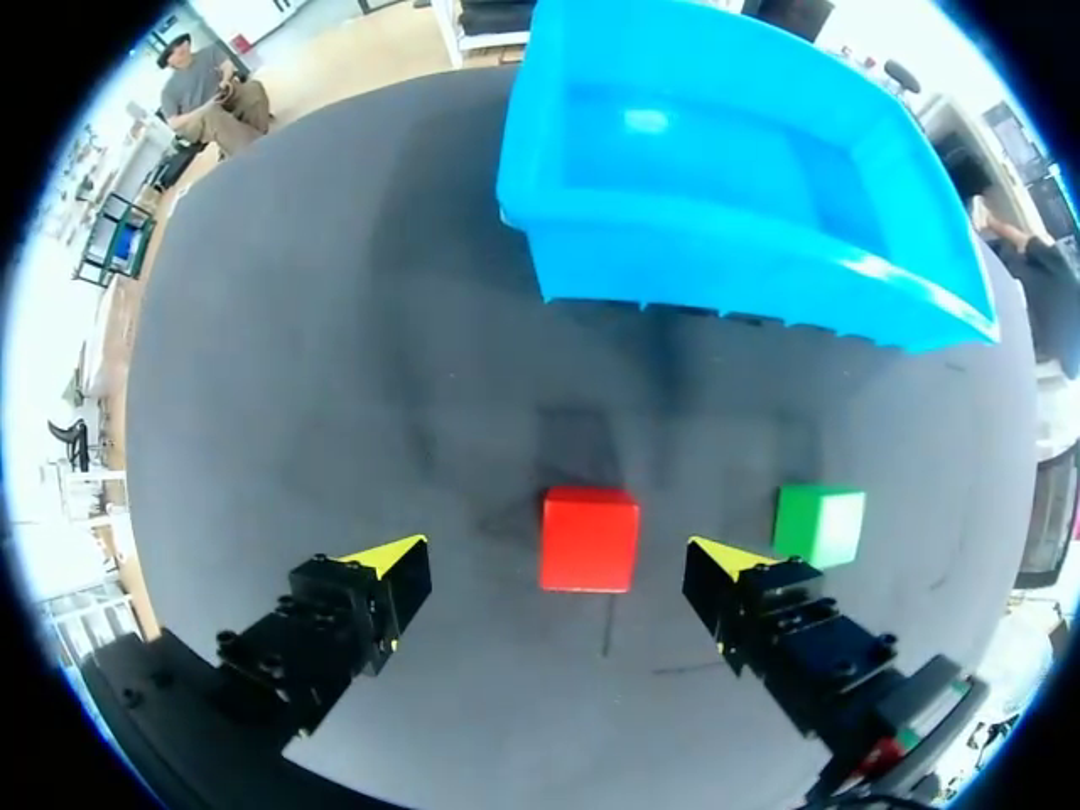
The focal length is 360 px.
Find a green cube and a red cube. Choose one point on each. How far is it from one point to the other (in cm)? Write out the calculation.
Green cube: at (819, 522), depth ≈ 10.0 cm
Red cube: at (588, 540), depth ≈ 10.3 cm
Difference across the image ≈ 8.7 cm
Depth difference = 10.3 - 10.0 = 0.3 cm
Straight-line distance = √(difference across the image² + depth difference²) = √(8.7² + 0.3²) = 8.7 cm
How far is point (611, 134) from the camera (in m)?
0.13
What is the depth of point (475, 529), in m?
0.13
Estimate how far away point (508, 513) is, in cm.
13.1
